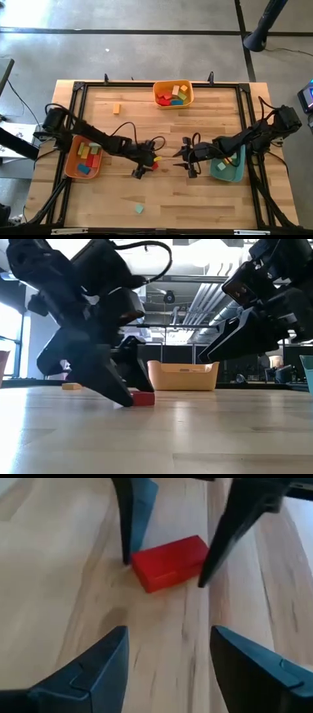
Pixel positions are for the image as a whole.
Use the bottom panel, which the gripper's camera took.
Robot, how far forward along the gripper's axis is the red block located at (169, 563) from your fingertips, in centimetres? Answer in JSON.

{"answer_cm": 10.0}

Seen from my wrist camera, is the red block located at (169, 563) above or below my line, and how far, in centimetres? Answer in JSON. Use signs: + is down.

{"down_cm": -0.4}

